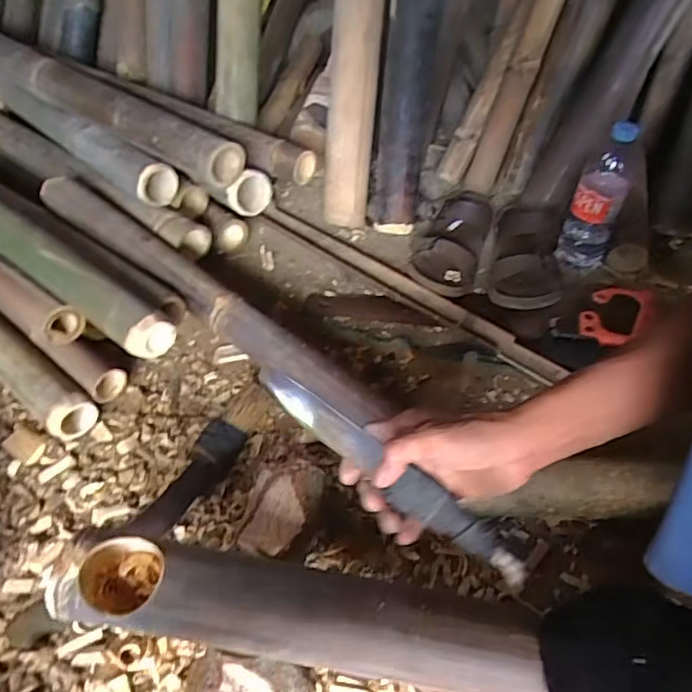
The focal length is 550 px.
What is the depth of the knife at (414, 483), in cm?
48.5
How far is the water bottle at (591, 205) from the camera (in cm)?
83.3
